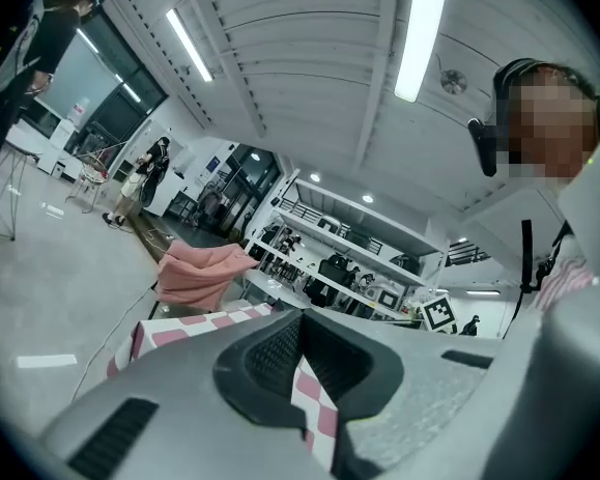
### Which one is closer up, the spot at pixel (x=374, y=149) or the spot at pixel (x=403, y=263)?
the spot at pixel (x=403, y=263)

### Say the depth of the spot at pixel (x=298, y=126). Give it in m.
2.26 metres

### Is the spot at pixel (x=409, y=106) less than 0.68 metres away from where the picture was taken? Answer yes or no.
no

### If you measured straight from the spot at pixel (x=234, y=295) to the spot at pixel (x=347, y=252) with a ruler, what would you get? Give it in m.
1.66 metres

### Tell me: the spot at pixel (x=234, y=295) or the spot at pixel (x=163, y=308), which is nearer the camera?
the spot at pixel (x=163, y=308)

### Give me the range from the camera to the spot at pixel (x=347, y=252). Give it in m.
1.96 metres

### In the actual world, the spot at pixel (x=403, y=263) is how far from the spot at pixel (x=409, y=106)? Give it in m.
1.74 metres

